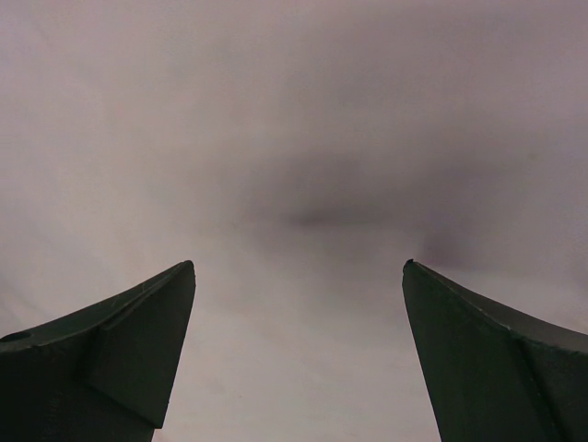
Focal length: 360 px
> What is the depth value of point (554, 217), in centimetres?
13.4 cm.
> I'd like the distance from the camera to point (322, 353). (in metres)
0.201 m.
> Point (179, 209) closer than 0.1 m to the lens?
Nope.
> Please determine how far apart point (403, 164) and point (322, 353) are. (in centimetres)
11.7 cm.
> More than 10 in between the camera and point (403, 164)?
Nope.
